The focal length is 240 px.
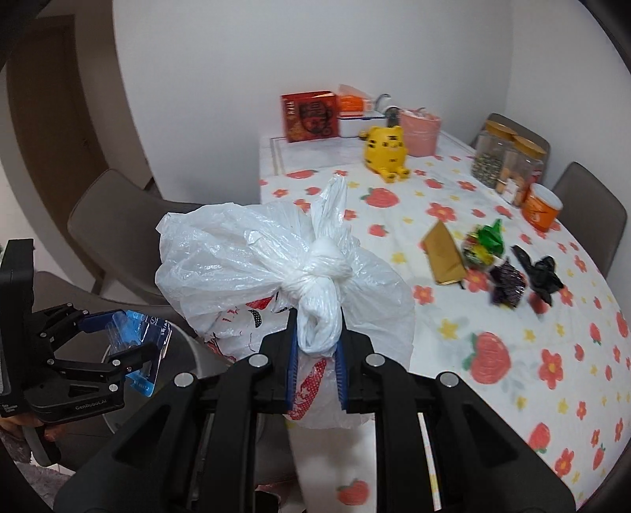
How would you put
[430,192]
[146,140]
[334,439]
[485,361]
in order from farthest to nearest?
[146,140] → [430,192] → [485,361] → [334,439]

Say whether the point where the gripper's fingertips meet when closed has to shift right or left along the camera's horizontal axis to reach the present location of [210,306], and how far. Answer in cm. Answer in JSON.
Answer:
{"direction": "left", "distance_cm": 5.8}

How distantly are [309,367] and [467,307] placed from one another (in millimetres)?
308

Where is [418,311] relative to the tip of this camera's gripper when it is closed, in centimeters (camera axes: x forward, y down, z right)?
(18.2, 4.4, 14.4)

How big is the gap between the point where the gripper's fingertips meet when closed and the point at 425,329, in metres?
0.23

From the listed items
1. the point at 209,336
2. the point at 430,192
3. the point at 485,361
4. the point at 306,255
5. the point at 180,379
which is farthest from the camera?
the point at 430,192

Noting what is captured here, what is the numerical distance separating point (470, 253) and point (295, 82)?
2.534 feet

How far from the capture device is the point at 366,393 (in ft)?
0.22

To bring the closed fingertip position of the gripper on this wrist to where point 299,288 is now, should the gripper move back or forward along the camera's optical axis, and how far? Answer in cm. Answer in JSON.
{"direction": "back", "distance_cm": 2.5}

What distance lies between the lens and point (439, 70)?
70.6 centimetres

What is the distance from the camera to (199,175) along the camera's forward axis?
867 millimetres

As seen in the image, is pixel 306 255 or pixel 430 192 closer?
pixel 306 255

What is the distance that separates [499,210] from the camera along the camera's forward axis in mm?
462

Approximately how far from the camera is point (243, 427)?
0.158ft

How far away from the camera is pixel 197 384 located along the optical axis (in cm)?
6.4

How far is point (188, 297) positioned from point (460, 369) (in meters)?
0.31

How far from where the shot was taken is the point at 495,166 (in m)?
0.49

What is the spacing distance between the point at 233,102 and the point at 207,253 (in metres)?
0.82

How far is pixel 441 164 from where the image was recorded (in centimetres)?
62.3

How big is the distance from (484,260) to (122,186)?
3.365 feet

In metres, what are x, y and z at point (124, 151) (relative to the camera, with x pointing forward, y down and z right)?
(1.786, -1.066, -1.981)

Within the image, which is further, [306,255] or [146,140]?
[146,140]

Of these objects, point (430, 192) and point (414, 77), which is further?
point (414, 77)

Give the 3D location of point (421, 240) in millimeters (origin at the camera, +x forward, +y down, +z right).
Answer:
(405, -24, 190)

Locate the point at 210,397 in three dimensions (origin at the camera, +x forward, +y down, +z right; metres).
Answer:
(0.062, 0.045, -0.033)

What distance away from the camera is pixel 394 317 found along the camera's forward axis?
126mm

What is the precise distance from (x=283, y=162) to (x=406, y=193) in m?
0.35
